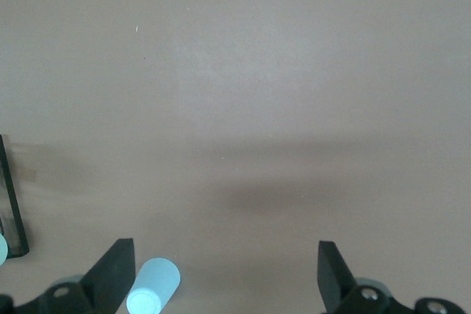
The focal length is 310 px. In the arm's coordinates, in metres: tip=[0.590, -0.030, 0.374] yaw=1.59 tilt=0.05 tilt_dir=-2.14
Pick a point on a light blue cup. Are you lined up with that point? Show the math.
Light blue cup: at (157, 281)
Going straight down, the gripper lands at: (250, 149)
Offset right in the picture ≈ -0.155 m
Offset up in the picture ≈ -0.212 m
Picture right, in the arm's axes = (cos(yaw), sin(yaw)) = (cos(1.59), sin(1.59)) = (-0.019, 1.000)
Picture up, in the arm's axes = (-sin(yaw), cos(yaw)) = (-1.000, -0.019)
Move = offset right × picture right + offset up × picture up = -0.155 × (-0.019, 1.000) + (-0.212) × (-1.000, -0.019) = (0.215, -0.151) m
Target = tip + move = (0.590, -0.030) + (0.215, -0.151) = (0.805, -0.181) m
Distance to move = √(0.215² + (-0.151)²) = 0.263 m
Lined up (within 0.02 m)? 0.263 ≥ 0.02, so no
